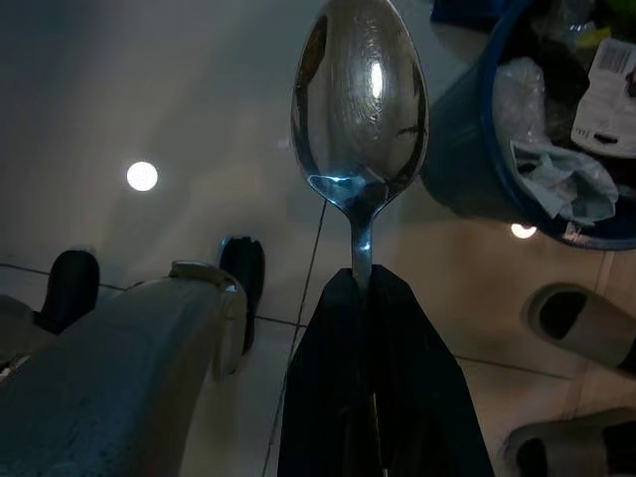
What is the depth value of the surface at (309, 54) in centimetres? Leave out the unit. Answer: 12.0
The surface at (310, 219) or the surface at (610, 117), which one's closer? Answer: surface at (610, 117)
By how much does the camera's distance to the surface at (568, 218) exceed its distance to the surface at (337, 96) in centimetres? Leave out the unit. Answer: 25.0
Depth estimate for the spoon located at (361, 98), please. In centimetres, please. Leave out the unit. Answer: 11.3
